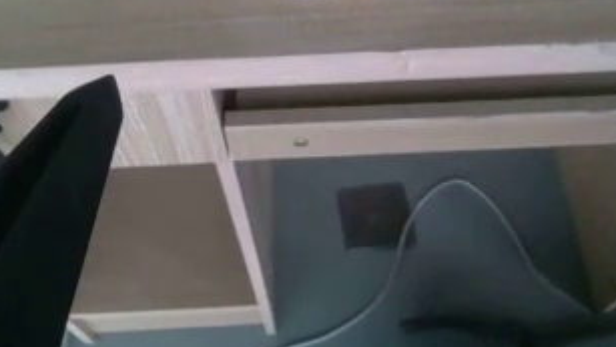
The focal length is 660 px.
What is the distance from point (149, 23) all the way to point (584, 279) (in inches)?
34.36

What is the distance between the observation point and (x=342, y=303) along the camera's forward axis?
1.034 metres

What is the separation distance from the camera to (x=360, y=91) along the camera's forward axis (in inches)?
19.42

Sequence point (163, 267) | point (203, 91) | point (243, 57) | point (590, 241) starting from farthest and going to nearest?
point (590, 241), point (163, 267), point (203, 91), point (243, 57)

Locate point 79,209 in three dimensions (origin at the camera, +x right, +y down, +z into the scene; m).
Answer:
(-0.038, 0.006, 0.111)

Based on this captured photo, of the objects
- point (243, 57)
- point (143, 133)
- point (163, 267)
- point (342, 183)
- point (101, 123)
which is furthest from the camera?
point (342, 183)

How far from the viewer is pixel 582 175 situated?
104.6cm

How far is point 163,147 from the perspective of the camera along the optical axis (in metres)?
0.494

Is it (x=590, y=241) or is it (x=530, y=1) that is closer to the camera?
(x=530, y=1)

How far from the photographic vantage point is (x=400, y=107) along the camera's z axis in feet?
1.600

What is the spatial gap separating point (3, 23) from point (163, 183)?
625 millimetres

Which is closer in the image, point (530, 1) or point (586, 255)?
point (530, 1)

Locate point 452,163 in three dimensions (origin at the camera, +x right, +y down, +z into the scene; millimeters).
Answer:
(252, -16, 1160)

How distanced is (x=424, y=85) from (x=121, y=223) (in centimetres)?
61.6

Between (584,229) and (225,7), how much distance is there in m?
0.827

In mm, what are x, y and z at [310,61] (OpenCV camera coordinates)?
(2, -65, 388)

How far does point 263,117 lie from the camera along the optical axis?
48.3 cm

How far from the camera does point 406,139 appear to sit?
0.513 metres

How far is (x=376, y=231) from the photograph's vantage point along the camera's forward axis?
1.091 metres

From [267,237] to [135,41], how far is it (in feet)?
1.694

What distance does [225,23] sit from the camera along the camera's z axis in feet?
1.301

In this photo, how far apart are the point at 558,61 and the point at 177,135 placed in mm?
262

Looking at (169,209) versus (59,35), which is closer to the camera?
(59,35)
